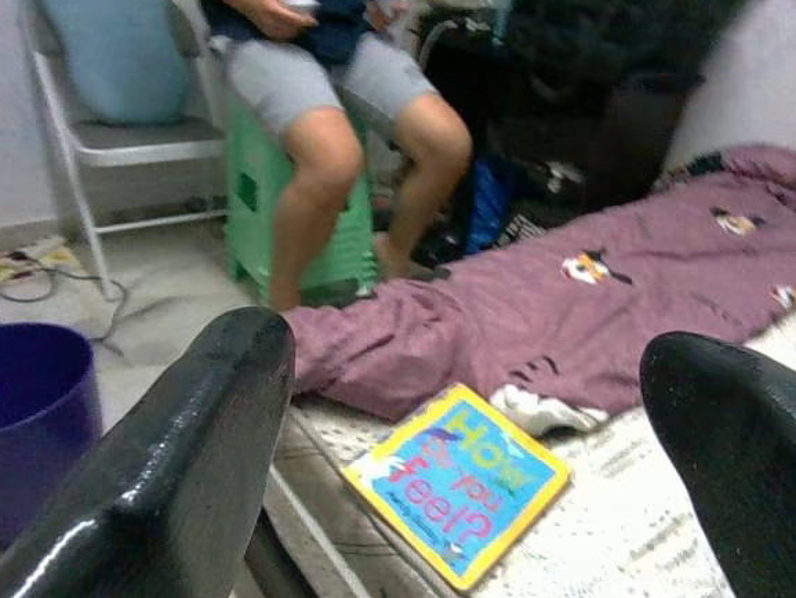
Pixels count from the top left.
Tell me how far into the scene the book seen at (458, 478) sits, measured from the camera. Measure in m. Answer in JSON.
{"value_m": 0.568}
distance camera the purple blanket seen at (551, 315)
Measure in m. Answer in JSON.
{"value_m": 0.838}
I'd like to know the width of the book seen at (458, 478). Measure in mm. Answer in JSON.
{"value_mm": 166}
